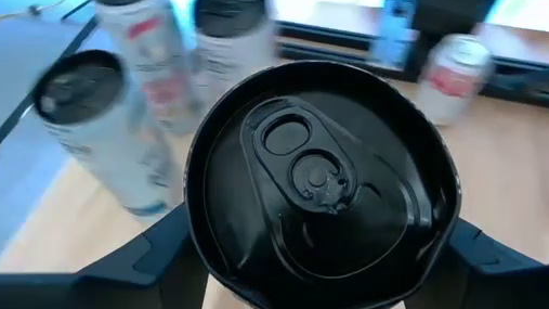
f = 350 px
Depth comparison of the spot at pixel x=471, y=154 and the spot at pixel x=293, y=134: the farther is the spot at pixel x=471, y=154.
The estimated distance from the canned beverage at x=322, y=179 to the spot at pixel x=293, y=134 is 1.2 centimeters.
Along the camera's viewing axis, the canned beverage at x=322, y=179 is 7.5 centimeters out.
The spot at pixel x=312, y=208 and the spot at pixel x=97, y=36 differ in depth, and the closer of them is the spot at pixel x=312, y=208.
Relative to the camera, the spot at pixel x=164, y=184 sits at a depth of 24.7 centimeters.
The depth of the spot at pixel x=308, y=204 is 7.3 centimeters.
